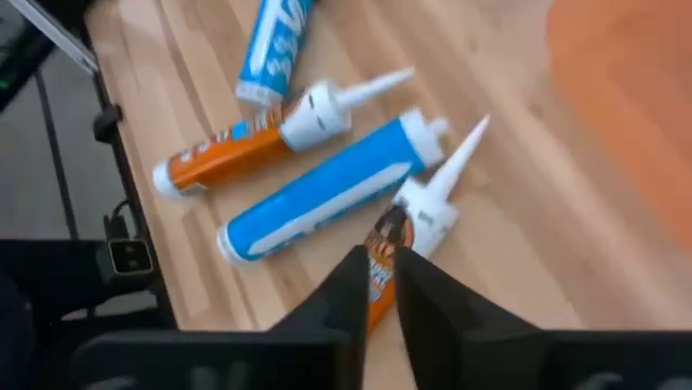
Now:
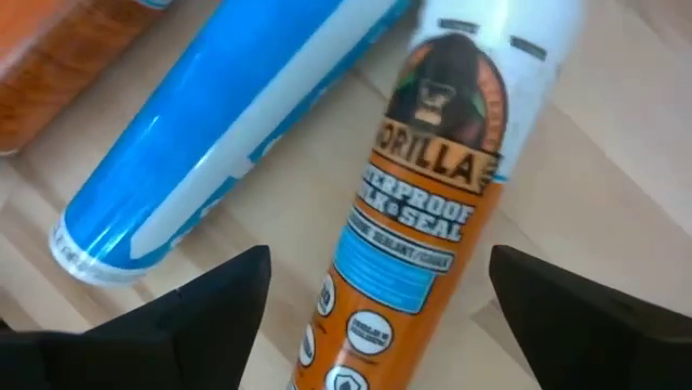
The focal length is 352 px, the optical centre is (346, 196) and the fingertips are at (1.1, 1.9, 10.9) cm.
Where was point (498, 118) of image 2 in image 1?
[409, 240]
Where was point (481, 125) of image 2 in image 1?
[402, 241]
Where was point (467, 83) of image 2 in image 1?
[400, 224]
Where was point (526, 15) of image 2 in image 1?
[427, 205]
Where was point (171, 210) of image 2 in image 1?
[272, 238]
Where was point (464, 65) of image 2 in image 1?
[401, 217]
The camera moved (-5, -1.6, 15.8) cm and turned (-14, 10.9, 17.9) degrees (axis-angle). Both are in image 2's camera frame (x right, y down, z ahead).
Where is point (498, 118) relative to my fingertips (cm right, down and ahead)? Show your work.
Same point in image 1: (409, 240)
Lens distortion: small
With the camera's turn undone = (409, 240) rotated by (14, -10.9, -17.9) degrees = (339, 144)
Disparity in x = 339 - 498 = -159 px
Pixels from centre = 339 - 346 = -7 px
Depth = (focal length * move right - pixels from centre * move ahead) / disparity = (352 * (-5) - (-7) * 15.8) / (-159) = (-1760 - (-110.6)) / (-159) = -1649.4 / (-159) = 10.4 cm
Right of the camera = (x - centre x) * depth / focal length = (498 - 346) * 10.4 / 352 = 4.5 cm
Down from the camera = (y - centre y) * depth / focal length = (118 - 196) * 10.4 / 352 = -2.3 cm
Offset = (right, down, depth) - fingertips = (4.5, -2.3, 10.4) - (1.1, 1.9, 10.9) = (3.4, -4.2, -0.5) cm
Between the fingers? no
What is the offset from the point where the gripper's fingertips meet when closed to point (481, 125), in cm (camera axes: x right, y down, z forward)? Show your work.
Same point in image 1: (402, 241)
Lens distortion: small
With the camera's turn undone = (402, 241) rotated by (14, -10.9, -17.9) degrees = (333, 147)
Disparity in x = 333 - 481 = -148 px
Pixels from centre = 333 - 346 = -13 px
Depth = (focal length * move right - pixels from centre * move ahead) / disparity = (352 * (-5) - (-13) * 15.8) / (-148) = (-1760 - (-205.4)) / (-148) = -1554.6 / (-148) = 10.5 cm
Right of the camera = (x - centre x) * depth / focal length = (481 - 346) * 10.5 / 352 = 4.0 cm
Down from the camera = (y - centre y) * depth / focal length = (125 - 196) * 10.5 / 352 = -2.1 cm
Offset = (right, down, depth) - fingertips = (4.0, -2.1, 10.5) - (1.1, 1.9, 10.9) = (2.9, -4.0, -0.4) cm
Between the fingers? no
